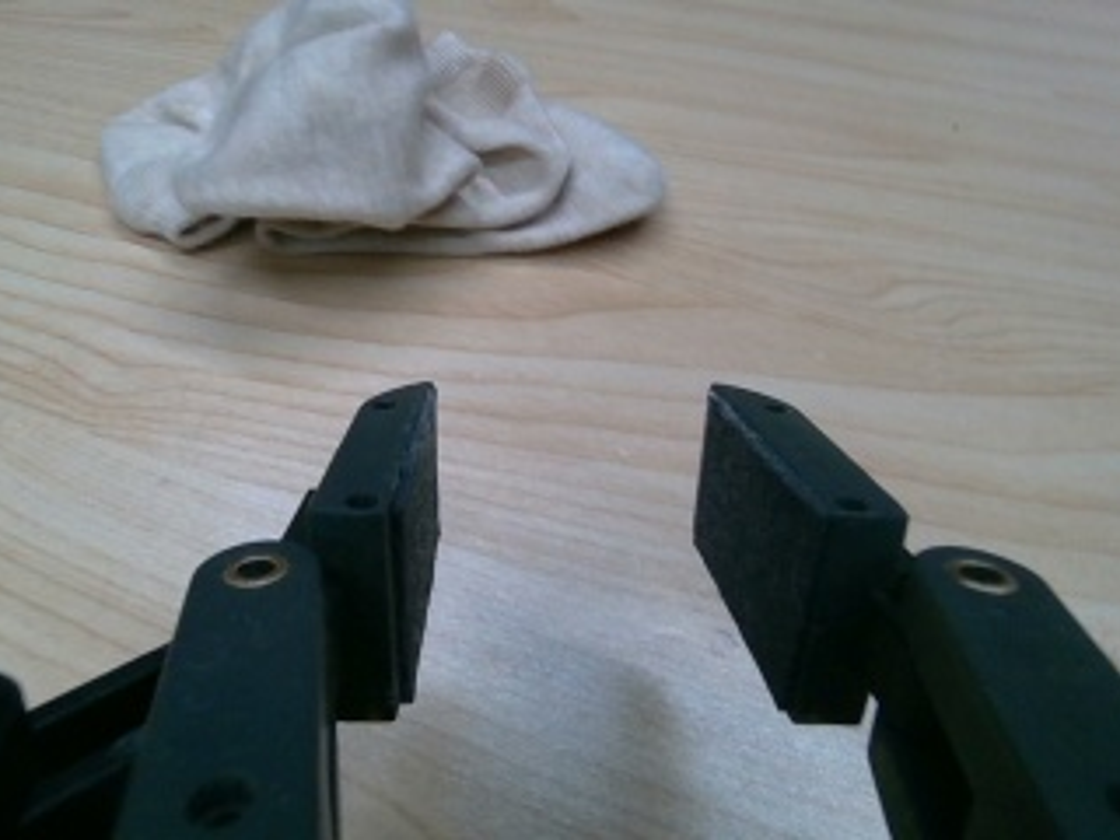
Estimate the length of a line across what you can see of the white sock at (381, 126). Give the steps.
Actual size: about 14.9 cm
Edges: (114, 121), (614, 131)
Apparent size = sqrt((614 - 114)^2 + (131 - 121)^2) = 500 px
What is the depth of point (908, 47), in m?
0.29
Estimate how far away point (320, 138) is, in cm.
15.8
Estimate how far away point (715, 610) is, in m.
0.13
